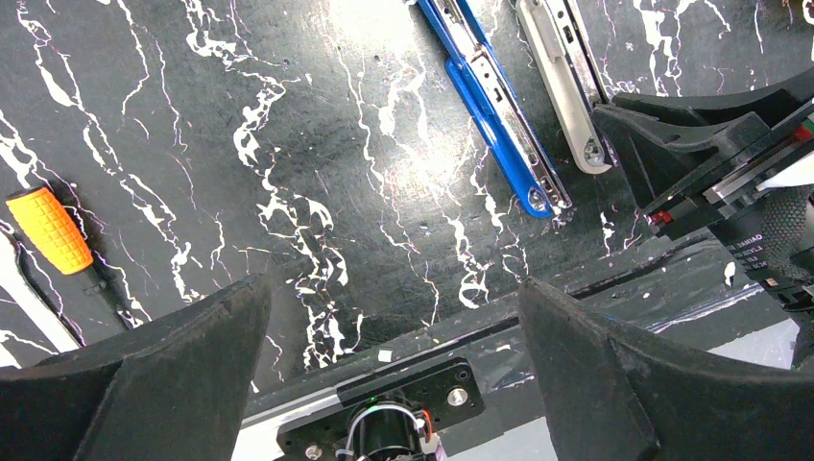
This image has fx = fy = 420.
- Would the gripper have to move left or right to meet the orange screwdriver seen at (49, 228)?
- left
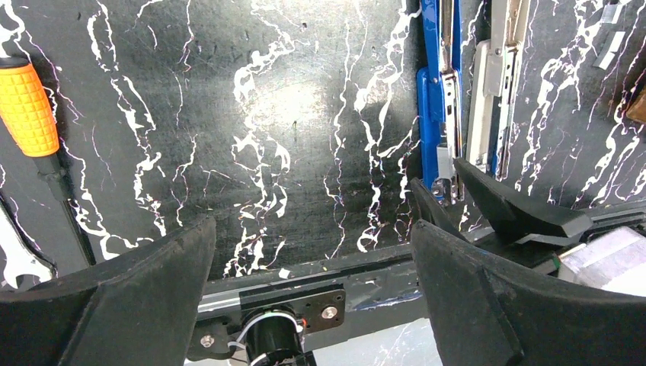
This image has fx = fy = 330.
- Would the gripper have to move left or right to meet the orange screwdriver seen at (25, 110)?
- left
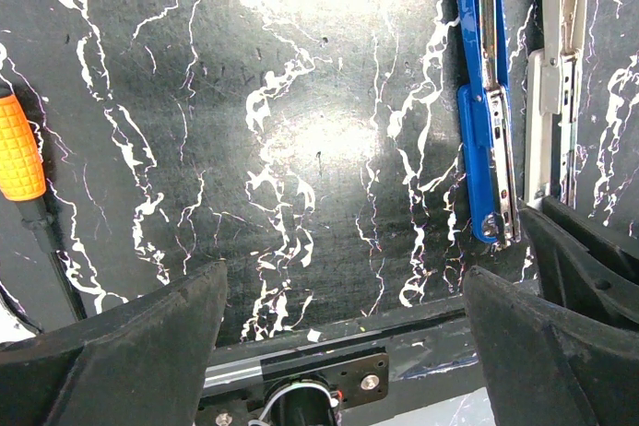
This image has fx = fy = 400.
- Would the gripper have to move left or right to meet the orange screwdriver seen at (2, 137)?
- left
